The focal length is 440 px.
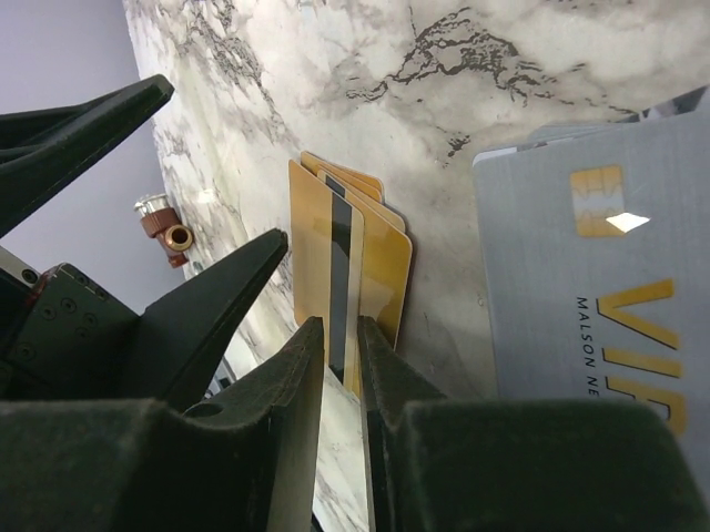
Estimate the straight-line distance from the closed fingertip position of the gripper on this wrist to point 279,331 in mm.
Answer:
126

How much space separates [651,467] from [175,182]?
1.549 ft

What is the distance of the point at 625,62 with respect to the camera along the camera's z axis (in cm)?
6.5

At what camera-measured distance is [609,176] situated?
2.66 inches

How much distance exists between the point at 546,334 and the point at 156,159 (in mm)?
573

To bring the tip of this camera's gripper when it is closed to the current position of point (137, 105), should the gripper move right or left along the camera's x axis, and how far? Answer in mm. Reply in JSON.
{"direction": "left", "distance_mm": 57}

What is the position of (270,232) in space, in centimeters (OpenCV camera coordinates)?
(-3.6, -1.5, 17.8)

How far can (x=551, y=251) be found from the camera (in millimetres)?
80

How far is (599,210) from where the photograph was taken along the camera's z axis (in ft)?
0.230

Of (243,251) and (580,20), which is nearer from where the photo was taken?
(580,20)

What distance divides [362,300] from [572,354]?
0.081 metres

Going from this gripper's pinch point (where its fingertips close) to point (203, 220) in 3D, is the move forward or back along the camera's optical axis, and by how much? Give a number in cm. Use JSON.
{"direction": "forward", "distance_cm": 22.1}

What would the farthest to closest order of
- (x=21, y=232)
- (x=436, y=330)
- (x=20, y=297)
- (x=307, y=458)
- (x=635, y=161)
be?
(x=21, y=232) > (x=20, y=297) > (x=436, y=330) > (x=307, y=458) > (x=635, y=161)

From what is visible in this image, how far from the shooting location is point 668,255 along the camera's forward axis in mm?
63

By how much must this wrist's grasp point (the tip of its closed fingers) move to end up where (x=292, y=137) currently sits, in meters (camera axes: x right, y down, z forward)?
(-0.020, -0.072, 0.024)

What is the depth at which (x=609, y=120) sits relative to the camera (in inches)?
2.72

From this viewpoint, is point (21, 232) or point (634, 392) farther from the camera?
point (21, 232)

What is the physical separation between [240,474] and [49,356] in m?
0.133

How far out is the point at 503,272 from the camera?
9.2 cm

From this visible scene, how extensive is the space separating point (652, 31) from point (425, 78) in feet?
0.162

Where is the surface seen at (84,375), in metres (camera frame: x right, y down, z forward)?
(-0.099, 0.039, 0.156)

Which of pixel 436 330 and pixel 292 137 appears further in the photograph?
pixel 292 137

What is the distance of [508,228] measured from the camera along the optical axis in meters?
0.088

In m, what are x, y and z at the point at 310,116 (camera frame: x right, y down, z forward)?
(-0.017, -0.054, 0.156)

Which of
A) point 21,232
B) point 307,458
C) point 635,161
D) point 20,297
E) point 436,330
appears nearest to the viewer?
point 635,161

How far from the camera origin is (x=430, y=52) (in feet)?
0.322

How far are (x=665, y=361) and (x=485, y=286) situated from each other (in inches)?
1.64
